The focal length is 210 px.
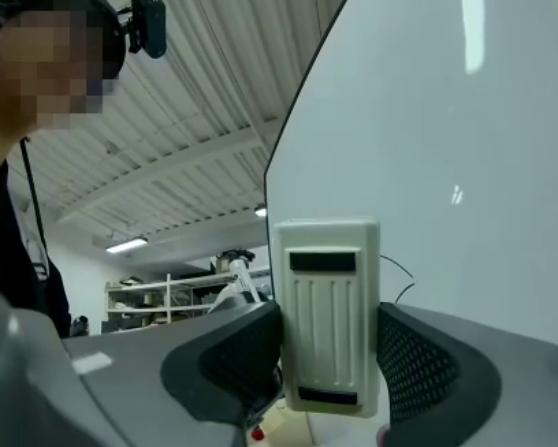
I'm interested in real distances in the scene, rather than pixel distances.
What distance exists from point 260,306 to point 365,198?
0.175 metres

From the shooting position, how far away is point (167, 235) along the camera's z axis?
3570mm

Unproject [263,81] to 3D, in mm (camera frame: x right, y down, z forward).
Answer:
(-182, -1154, 1511)

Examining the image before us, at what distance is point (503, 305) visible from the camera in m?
0.076

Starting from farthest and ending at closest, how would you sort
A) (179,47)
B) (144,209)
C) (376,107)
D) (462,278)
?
1. (144,209)
2. (179,47)
3. (376,107)
4. (462,278)

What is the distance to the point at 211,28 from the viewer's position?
107.2 centimetres

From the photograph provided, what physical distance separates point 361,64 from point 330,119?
99 mm

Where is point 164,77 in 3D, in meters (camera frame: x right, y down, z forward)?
(-0.976, -1.115, 1.400)

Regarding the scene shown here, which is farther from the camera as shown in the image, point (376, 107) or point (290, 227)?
point (376, 107)

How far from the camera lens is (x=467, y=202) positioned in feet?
0.343

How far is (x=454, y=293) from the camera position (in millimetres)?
112

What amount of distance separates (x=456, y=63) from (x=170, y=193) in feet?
10.742

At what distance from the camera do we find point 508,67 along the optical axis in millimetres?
59

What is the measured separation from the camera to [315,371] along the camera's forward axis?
8.8 cm

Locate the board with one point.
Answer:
(554, 104)

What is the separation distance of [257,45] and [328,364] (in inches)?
70.01

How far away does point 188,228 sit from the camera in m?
3.582

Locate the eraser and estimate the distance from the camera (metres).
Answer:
(326, 317), 0.088 metres

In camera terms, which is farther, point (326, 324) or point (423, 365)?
point (326, 324)
